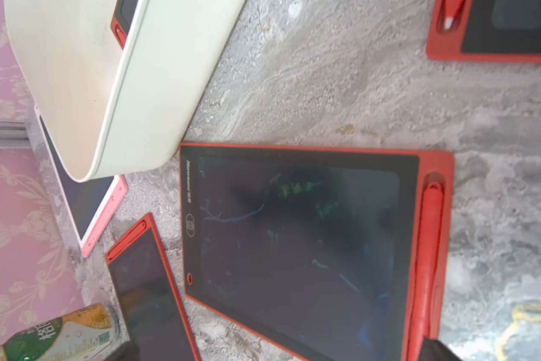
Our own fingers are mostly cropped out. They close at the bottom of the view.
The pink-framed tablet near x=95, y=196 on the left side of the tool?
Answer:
yes
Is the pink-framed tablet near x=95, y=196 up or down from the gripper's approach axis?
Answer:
It's down in the gripper's frame.
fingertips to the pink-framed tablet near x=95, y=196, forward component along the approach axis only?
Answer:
Estimated 29.2 cm.
